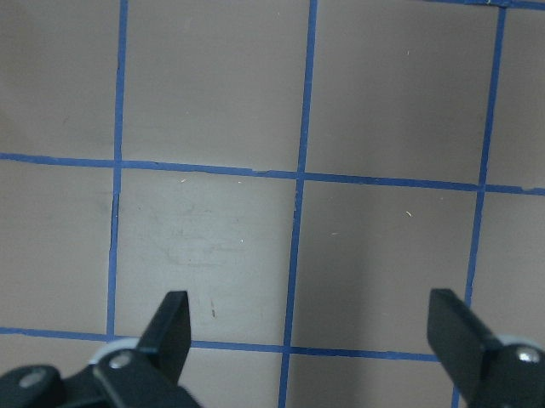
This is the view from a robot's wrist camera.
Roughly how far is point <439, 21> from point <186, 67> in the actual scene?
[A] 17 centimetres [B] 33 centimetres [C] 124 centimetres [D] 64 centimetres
[B] 33 centimetres

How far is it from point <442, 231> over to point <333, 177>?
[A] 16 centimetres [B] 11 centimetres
[A] 16 centimetres

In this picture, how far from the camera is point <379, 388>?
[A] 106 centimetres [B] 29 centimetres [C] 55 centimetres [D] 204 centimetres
[C] 55 centimetres

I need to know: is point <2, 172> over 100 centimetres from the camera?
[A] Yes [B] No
[B] No

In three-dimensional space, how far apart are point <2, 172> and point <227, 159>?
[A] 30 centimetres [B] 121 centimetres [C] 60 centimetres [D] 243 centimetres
[A] 30 centimetres

